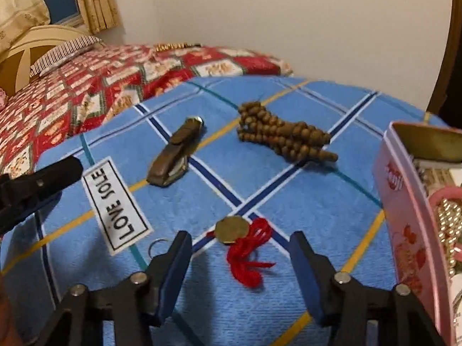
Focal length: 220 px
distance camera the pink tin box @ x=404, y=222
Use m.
0.108

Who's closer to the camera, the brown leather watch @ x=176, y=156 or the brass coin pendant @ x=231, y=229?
brass coin pendant

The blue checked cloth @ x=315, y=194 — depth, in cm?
15.5

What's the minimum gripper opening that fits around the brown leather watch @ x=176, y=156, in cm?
2.5

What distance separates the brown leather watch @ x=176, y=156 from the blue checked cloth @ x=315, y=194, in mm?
116

